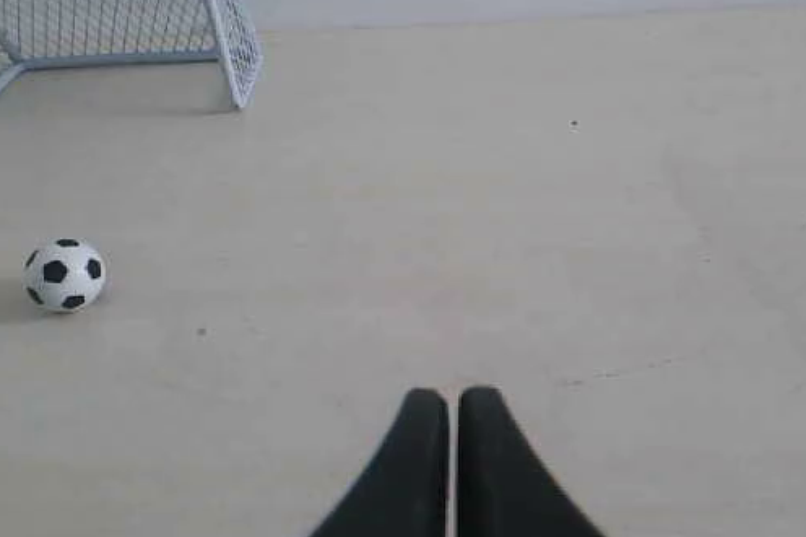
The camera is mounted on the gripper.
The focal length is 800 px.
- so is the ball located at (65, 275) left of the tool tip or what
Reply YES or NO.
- YES
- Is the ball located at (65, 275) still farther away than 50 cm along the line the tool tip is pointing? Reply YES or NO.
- NO
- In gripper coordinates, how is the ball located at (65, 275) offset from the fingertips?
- left: 18.3 cm, down: 8.1 cm and forward: 25.0 cm
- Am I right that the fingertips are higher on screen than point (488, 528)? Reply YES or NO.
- YES
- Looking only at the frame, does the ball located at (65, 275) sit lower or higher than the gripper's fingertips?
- higher
